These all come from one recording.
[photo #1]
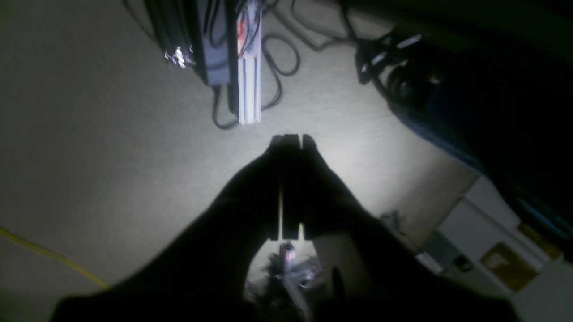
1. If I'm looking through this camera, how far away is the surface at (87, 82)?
19.6 in.
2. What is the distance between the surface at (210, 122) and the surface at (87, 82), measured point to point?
10.5 in.
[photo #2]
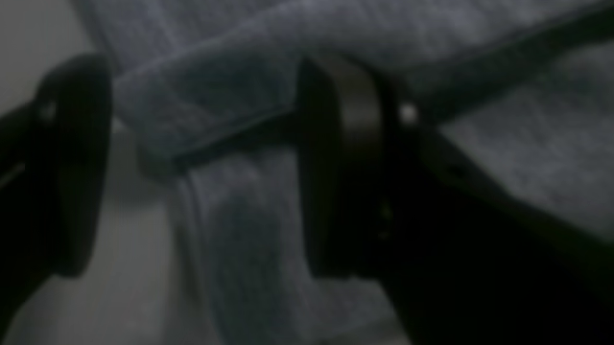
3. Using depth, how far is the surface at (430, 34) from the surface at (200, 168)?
2.7 in.
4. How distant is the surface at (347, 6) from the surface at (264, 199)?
2.2 in.
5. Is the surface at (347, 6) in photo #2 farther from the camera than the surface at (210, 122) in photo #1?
No.
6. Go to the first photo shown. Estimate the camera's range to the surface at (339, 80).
30.1 in.
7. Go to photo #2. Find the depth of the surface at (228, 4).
5.7 in.
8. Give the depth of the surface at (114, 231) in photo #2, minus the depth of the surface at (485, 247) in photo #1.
-81.9 in.
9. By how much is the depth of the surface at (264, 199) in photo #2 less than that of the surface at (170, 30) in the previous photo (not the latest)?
12.6 in.
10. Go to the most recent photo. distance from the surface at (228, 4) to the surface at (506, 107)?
3.0 in.
